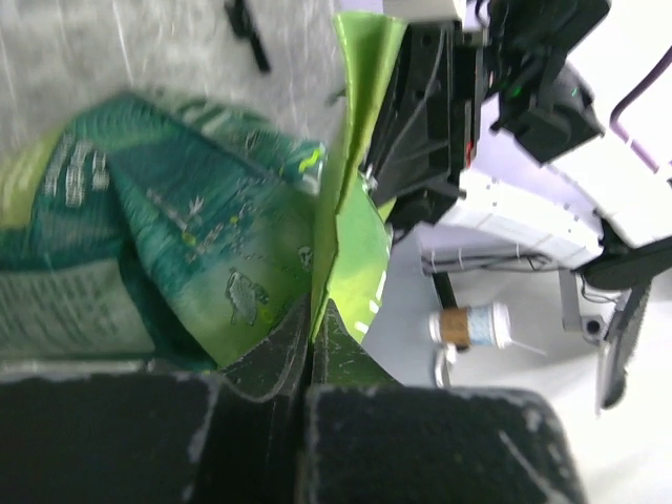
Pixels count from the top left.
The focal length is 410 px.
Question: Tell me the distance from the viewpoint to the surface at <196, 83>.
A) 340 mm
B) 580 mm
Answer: A) 340 mm

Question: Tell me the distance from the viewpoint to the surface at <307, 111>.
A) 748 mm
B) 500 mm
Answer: B) 500 mm

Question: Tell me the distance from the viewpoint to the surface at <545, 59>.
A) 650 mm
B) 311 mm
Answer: B) 311 mm

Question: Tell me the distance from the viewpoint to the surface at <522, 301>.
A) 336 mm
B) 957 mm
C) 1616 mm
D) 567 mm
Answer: B) 957 mm

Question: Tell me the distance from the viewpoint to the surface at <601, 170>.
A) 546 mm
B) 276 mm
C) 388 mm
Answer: C) 388 mm

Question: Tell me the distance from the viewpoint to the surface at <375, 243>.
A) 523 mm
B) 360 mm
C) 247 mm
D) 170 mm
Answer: D) 170 mm

